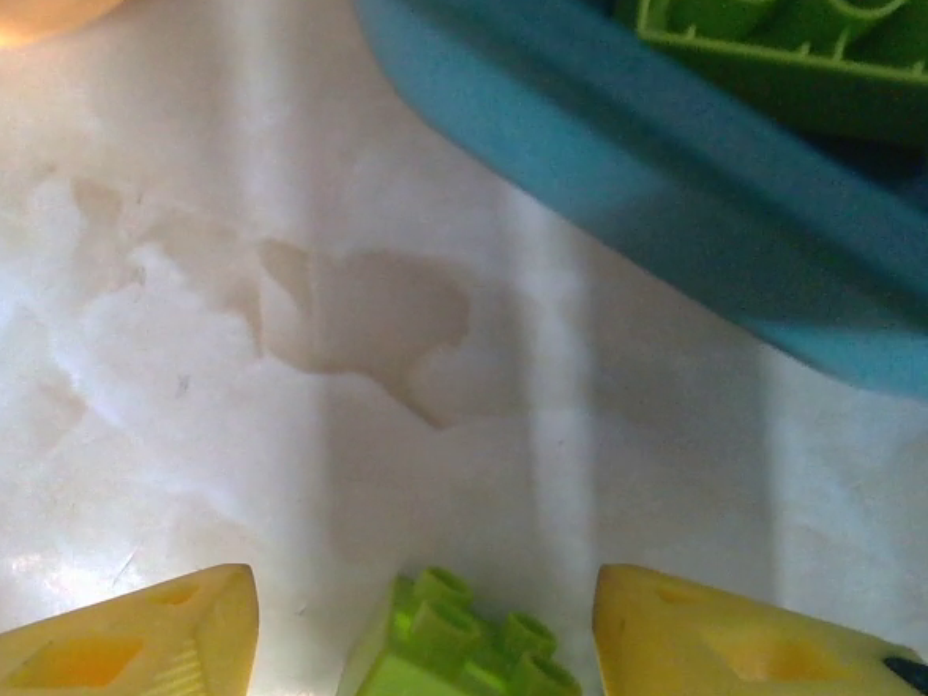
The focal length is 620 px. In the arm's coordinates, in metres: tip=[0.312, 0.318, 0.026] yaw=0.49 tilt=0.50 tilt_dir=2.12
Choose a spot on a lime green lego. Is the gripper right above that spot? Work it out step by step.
Lime green lego: pixel (431, 669)
Where the gripper would land: (427, 596)
Error right in the image ≈ 0.001 m
Error up in the image ≈ -0.006 m
Image right, in the arm's axes = (cos(yaw), sin(yaw)) = (cos(0.49), sin(0.49)) = (0.882, 0.471)
Image up, in the arm's axes = (-sin(yaw), cos(yaw)) = (-0.471, 0.882)
Move = error right · image right + error up · image up = 0.001 · (0.882, 0.471) + (-0.006) · (-0.471, 0.882) = (0.004, -0.005) m
Target = tip + move = (0.312, 0.318) + (0.004, -0.005) = (0.316, 0.313) m
Length of the move = √(0.004² + (-0.005)²) = 0.006 m
Lined up (within 0.02 m)? 0.006 < 0.02, so yes
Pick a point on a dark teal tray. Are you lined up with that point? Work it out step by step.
Dark teal tray: pixel (799, 240)
Where the gripper would land: (427, 596)
Error right in the image ≈ 0.031 m
Error up in the image ≈ 0.041 m
Image right, in the arm's axes = (cos(yaw), sin(yaw)) = (cos(0.49), sin(0.49)) = (0.882, 0.471)
Image up, in the arm's axes = (-sin(yaw), cos(yaw)) = (-0.471, 0.882)
Move = error right · image right + error up · image up = 0.031 · (0.882, 0.471) + 0.041 · (-0.471, 0.882) = (0.008, 0.051) m
Target = tip + move = (0.312, 0.318) + (0.008, 0.051) = (0.320, 0.369) m
Length of the move = √(0.008² + 0.051²) = 0.052 m
Lined up (within 0.02 m)? 0.052 ≥ 0.02, so no
